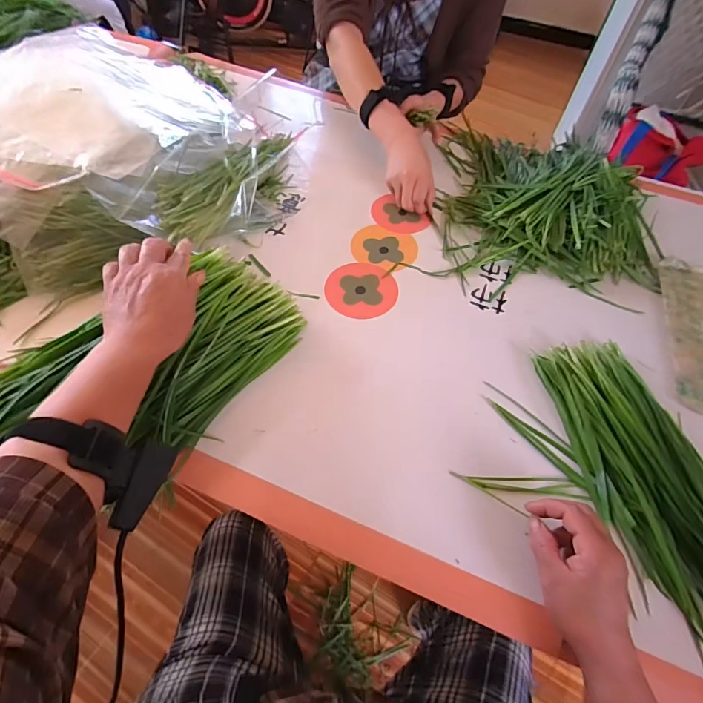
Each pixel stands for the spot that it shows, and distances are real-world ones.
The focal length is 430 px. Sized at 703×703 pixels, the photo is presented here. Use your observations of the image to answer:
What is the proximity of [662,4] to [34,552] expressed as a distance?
1.914 m

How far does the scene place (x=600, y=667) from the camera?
320 mm

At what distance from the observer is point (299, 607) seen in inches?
37.83

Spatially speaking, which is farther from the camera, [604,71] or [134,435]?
[604,71]

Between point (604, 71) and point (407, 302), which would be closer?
point (407, 302)

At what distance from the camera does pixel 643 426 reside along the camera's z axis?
455 mm

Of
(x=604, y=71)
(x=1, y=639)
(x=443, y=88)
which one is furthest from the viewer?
(x=604, y=71)

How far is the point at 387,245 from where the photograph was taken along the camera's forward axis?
61.9 centimetres

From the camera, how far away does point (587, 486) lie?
432 millimetres

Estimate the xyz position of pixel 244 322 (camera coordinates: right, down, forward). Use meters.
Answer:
(-0.115, -0.031, 0.462)

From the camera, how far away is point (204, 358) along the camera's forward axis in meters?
0.443

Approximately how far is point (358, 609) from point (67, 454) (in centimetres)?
87.6

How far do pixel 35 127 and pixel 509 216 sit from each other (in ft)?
1.994

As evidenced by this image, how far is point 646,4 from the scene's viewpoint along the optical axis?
1332mm

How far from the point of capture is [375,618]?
96.1 cm

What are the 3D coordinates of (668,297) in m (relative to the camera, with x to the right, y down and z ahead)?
(0.426, -0.072, 0.580)

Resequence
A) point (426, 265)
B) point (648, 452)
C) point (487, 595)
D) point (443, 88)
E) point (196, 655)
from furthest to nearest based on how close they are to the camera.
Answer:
point (443, 88) > point (426, 265) > point (196, 655) > point (648, 452) > point (487, 595)

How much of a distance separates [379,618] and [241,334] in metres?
0.813

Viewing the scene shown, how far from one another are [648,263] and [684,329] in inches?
4.45

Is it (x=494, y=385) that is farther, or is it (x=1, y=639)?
(x=494, y=385)

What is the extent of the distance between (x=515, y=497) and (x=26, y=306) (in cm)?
58.0

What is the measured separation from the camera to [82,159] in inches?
19.55

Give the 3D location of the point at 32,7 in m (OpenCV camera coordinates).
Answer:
(-0.619, -0.668, 0.838)
